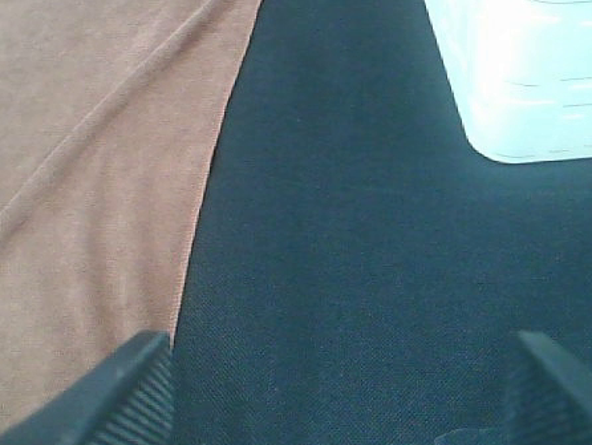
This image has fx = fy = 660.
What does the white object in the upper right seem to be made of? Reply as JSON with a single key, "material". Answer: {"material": "plastic"}
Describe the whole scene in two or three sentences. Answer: A dark, woven surface fills most of the view, with soft brownish-pink fabric lying over it on one side and part of a smooth white object with rounded corners at the top on the other. Two blurry grey gripper fingers reach in from the bottom corners. Nothing is held between them.
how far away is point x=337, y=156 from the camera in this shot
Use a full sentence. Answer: The picture puts point x=337, y=156 at a depth of 492 mm.
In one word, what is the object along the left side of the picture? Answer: Towel
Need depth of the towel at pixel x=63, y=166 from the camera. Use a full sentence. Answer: The towel at pixel x=63, y=166 is at a depth of 502 mm.
